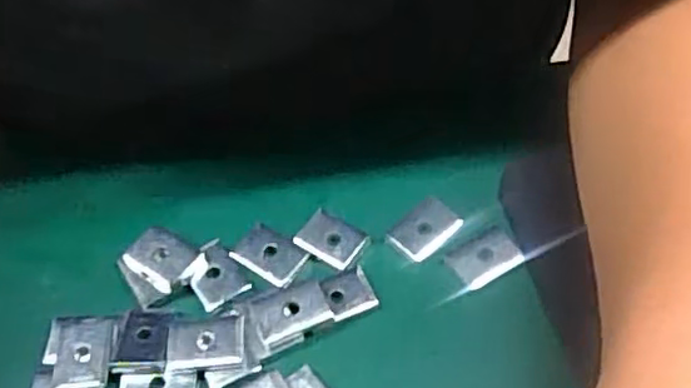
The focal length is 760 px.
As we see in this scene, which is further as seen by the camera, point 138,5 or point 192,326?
point 192,326

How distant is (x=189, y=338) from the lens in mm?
285

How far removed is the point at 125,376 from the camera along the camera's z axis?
0.922 ft

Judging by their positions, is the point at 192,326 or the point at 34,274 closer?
the point at 192,326

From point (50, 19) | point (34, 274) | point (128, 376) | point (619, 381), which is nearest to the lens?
point (619, 381)

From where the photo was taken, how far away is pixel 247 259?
12.22 inches

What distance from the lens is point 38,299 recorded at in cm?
31.3

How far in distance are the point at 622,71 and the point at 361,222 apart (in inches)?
4.80

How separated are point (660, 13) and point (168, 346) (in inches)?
8.52

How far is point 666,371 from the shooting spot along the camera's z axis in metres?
0.182

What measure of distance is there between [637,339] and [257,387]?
0.135 meters

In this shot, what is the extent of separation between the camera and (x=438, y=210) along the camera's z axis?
320mm

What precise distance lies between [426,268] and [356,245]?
0.099ft

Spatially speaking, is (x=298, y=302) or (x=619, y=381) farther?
(x=298, y=302)

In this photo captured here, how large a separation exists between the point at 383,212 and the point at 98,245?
0.399 feet

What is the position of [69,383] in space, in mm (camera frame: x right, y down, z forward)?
(-100, 69, 279)

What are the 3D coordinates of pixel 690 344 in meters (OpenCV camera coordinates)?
(0.085, 0.037, 0.184)

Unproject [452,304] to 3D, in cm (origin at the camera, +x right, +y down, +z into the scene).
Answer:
(4.2, 4.4, 29.8)

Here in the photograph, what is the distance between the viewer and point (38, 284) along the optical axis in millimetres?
316

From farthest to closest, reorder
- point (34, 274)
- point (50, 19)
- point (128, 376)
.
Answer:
1. point (34, 274)
2. point (128, 376)
3. point (50, 19)

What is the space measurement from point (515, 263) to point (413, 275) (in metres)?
0.041

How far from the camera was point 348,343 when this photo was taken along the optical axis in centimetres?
28.7

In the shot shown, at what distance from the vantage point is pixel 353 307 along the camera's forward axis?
0.294 metres
